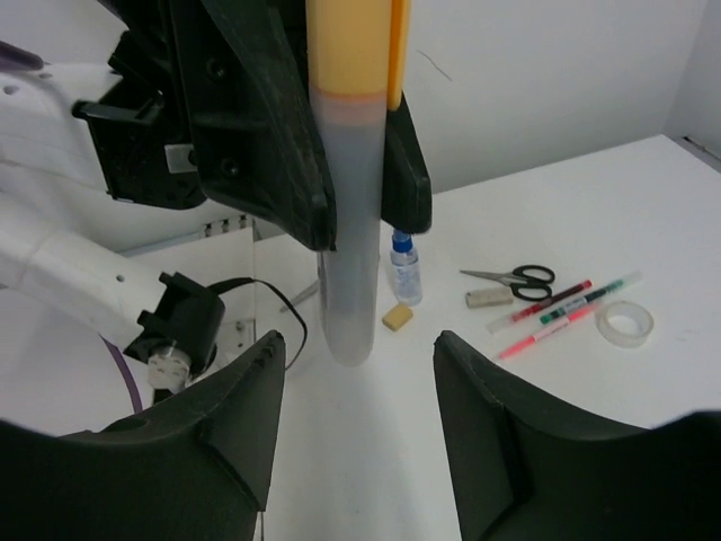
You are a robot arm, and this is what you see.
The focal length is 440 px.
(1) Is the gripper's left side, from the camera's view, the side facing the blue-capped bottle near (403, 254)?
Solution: no
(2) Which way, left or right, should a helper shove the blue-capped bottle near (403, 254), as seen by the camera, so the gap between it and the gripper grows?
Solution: right
